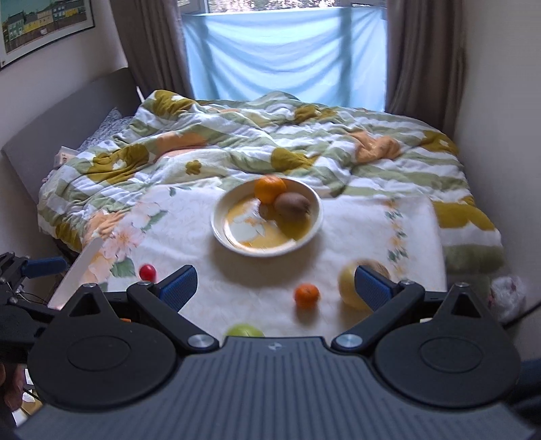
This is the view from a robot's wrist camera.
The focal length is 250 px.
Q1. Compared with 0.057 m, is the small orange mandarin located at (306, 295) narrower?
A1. Yes

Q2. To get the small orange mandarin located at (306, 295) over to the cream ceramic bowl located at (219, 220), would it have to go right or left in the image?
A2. left

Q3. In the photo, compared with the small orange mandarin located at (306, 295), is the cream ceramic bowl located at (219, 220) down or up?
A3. up

